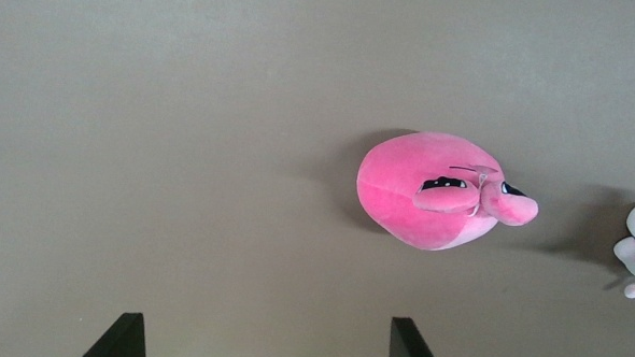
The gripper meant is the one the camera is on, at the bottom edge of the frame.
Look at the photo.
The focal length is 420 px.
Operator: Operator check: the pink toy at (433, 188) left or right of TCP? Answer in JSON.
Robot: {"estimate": "right"}
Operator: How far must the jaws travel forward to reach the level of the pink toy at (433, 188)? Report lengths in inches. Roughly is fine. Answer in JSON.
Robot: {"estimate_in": 10}
